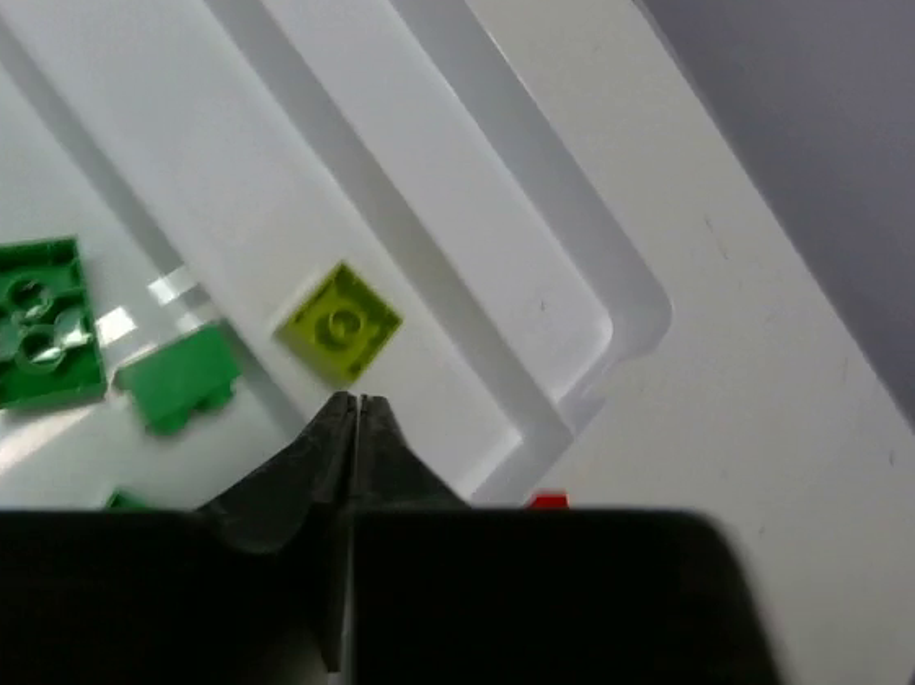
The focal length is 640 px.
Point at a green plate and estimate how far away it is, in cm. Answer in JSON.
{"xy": [23, 323], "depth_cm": 18.2}
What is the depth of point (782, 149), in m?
0.412
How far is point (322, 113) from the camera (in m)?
0.250
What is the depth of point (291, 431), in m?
0.228
